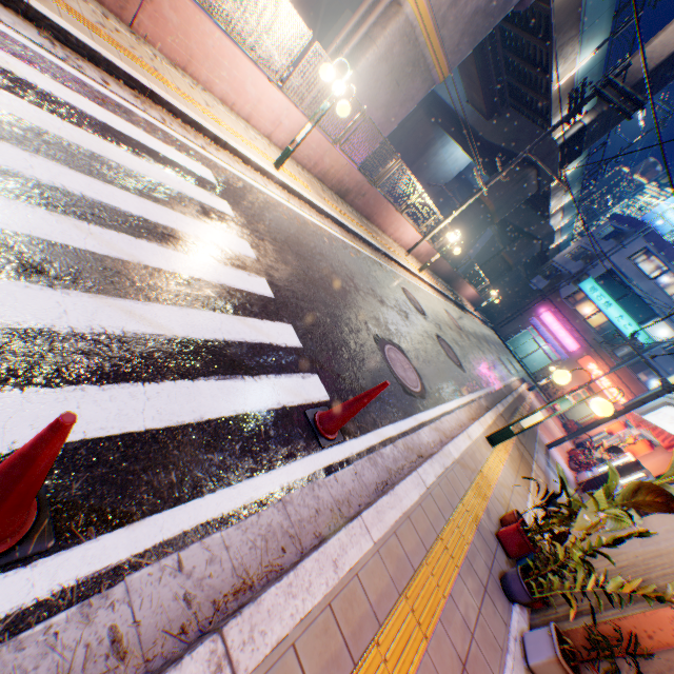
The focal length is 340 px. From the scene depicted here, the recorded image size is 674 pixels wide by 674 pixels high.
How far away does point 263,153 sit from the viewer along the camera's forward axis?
7516mm

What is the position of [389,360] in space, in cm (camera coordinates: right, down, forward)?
(94, 43, 607)

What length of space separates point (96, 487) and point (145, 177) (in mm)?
3410

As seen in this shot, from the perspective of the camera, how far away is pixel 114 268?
2.65 m

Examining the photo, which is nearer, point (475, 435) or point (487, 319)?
point (475, 435)

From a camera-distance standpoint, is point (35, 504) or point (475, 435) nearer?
point (35, 504)

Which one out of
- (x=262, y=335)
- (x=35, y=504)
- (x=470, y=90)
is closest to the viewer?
(x=35, y=504)

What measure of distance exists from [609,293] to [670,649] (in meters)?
38.1

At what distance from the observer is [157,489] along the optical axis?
1910 mm

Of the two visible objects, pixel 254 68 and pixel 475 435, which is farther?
pixel 254 68

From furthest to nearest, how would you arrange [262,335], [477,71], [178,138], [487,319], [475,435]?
[487,319], [477,71], [475,435], [178,138], [262,335]

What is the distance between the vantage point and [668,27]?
667 inches

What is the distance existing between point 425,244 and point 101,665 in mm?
18006

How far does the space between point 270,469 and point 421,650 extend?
161 centimetres

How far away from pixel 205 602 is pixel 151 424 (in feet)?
3.36

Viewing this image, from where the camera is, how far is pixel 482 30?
34.9ft

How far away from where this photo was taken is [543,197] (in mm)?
27391

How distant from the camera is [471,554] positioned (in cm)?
364

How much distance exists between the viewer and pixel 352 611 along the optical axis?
212 cm

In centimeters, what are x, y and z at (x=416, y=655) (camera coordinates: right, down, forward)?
(53, 214, 226)

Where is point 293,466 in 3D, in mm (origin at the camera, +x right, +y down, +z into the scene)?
(-362, 1068, 2789)

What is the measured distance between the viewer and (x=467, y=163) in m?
32.2

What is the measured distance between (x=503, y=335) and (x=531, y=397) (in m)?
18.1
